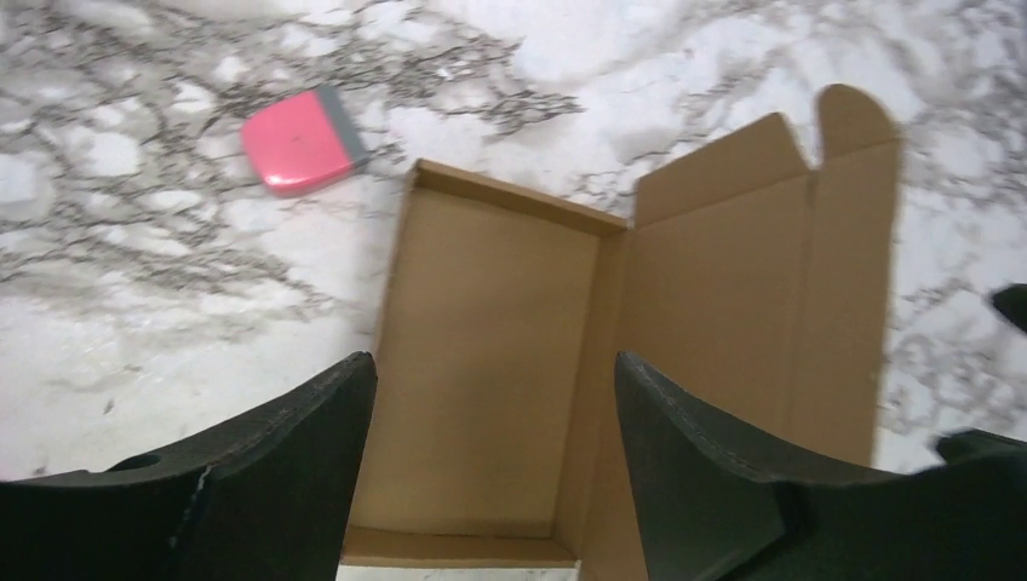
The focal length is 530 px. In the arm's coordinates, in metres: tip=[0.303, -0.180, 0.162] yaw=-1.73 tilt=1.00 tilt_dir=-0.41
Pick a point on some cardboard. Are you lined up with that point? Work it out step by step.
Cardboard: at (733, 287)
Where the gripper would land if lowered straight down: (402, 350)
Error right in the picture ~ 0.114 m
Error up in the picture ~ 0.028 m
Picture right, in the arm's axes = (cos(yaw), sin(yaw)) = (cos(-1.73), sin(-1.73)) = (-0.159, -0.987)
Picture up, in the arm's axes = (-sin(yaw), cos(yaw)) = (0.987, -0.159)
Move = error right * picture right + error up * picture up = 0.114 * (-0.159, -0.987) + 0.028 * (0.987, -0.159) = (0.010, -0.117) m
Goal = tip + move = (0.303, -0.180) + (0.010, -0.117) = (0.313, -0.297) m
Distance to move = sqrt(0.010**2 + (-0.117)**2) = 0.117 m
Lined up (within 0.02 m)? 0.117 >= 0.02, so no
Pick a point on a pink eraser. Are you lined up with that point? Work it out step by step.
Pink eraser: at (304, 150)
Where the gripper would land if lowered straight down: (402, 350)
Error right in the picture ~ -0.053 m
Error up in the picture ~ 0.098 m
Picture right, in the arm's axes = (cos(yaw), sin(yaw)) = (cos(-1.73), sin(-1.73)) = (-0.159, -0.987)
Picture up, in the arm's axes = (-sin(yaw), cos(yaw)) = (0.987, -0.159)
Move = error right * picture right + error up * picture up = -0.053 * (-0.159, -0.987) + 0.098 * (0.987, -0.159) = (0.105, 0.037) m
Goal = tip + move = (0.303, -0.180) + (0.105, 0.037) = (0.408, -0.143) m
Distance to move = sqrt(0.105**2 + 0.037**2) = 0.111 m
Lined up (within 0.02 m)? 0.111 >= 0.02, so no
